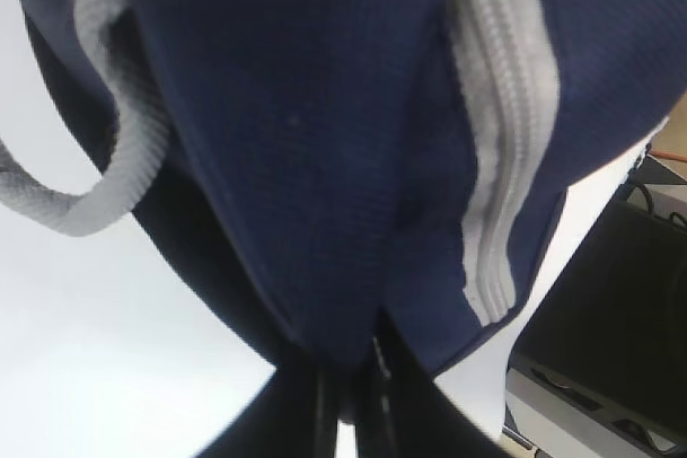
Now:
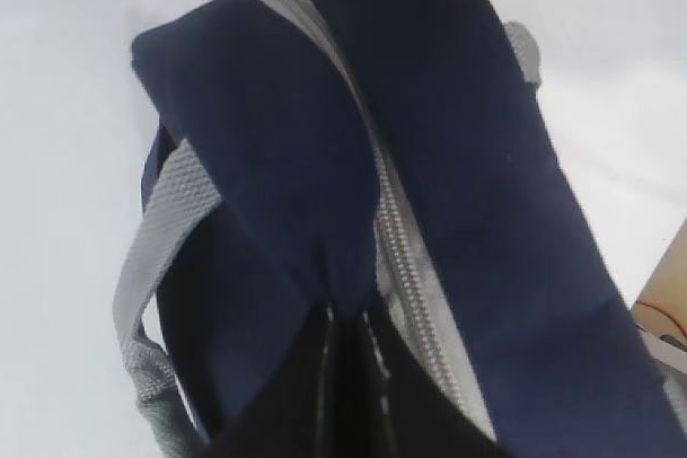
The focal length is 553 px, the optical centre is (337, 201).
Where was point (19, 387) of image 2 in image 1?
[5, 219]
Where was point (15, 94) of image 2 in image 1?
out of view
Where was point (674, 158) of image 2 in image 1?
out of view
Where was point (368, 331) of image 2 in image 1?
on the gripper
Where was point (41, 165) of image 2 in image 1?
out of view
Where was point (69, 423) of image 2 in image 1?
[61, 253]
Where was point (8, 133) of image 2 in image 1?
out of view
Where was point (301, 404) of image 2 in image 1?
on the gripper
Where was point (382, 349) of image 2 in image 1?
on the gripper
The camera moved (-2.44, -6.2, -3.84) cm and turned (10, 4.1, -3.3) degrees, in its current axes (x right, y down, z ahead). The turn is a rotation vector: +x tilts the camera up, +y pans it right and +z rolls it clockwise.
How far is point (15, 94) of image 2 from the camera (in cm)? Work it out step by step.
Same point in image 1: out of view, so can't triangulate
Estimated depth ≈ 38.5 cm
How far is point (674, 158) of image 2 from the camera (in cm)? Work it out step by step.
Same point in image 1: out of view, so can't triangulate
Estimated depth ≈ 41.2 cm
